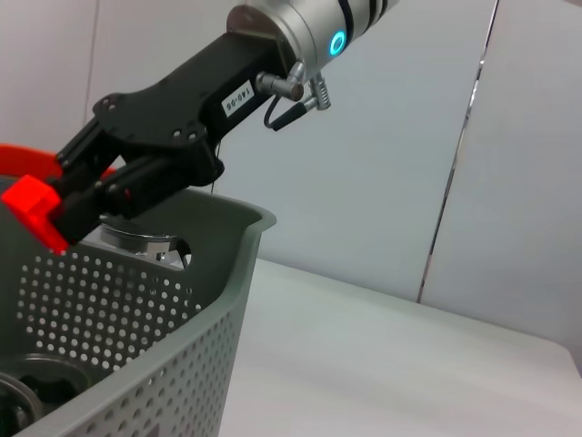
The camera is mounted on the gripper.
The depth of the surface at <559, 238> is 0.796 meters.
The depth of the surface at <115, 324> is 0.435 meters.
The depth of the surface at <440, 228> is 0.841 meters.
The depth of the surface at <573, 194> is 0.782 meters.
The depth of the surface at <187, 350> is 0.269 meters.
